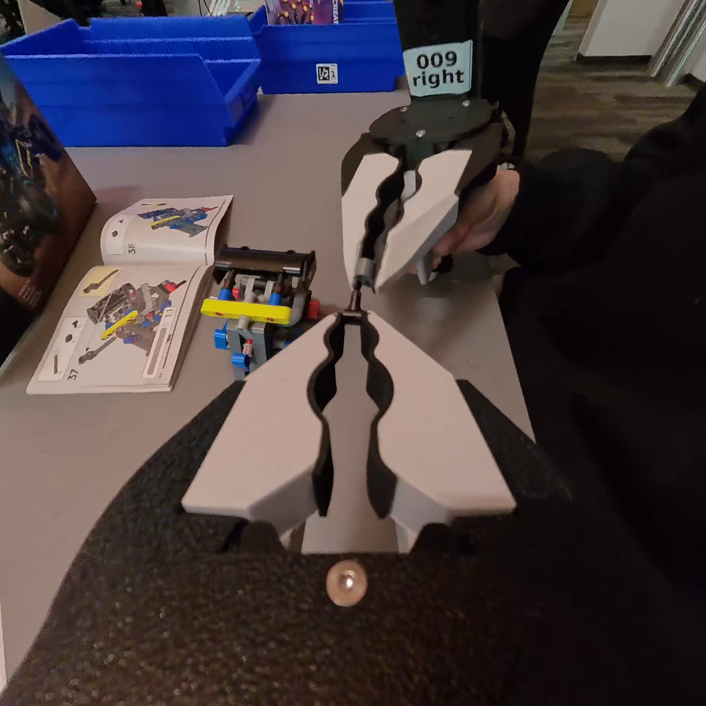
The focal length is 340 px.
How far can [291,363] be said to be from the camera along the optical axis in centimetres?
10.3

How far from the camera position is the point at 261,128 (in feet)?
1.653

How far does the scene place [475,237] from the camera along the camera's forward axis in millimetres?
260

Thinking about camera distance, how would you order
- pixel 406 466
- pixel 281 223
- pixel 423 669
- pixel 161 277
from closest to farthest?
1. pixel 423 669
2. pixel 406 466
3. pixel 161 277
4. pixel 281 223

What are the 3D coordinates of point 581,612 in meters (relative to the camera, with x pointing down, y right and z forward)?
(0.039, 0.034, 0.051)

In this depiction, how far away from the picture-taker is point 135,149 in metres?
0.469

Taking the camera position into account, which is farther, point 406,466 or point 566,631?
point 406,466

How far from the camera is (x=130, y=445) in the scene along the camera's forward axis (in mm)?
213

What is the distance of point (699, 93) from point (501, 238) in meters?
0.161

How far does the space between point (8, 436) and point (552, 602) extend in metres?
0.305

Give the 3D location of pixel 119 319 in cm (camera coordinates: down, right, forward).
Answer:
(-2.8, -18.5, 26.4)

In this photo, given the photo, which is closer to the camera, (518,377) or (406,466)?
(406,466)

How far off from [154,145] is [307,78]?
1.175 ft

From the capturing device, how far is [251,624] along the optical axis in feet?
0.150

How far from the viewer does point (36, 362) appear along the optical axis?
25.2cm

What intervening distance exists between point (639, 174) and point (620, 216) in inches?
1.54

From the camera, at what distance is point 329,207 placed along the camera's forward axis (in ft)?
1.224
